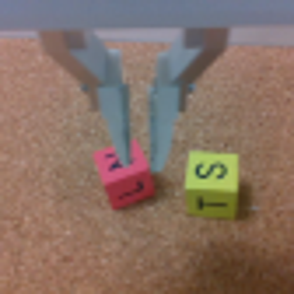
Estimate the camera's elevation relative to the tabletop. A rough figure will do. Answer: The camera is at 24 cm.
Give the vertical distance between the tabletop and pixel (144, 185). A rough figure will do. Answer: Its height is 2 cm.
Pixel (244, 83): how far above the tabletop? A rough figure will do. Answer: Its height is 0 cm.
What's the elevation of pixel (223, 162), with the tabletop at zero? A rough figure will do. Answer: Its height is 3 cm.
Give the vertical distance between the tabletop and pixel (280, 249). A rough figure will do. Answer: It's 0 cm up.
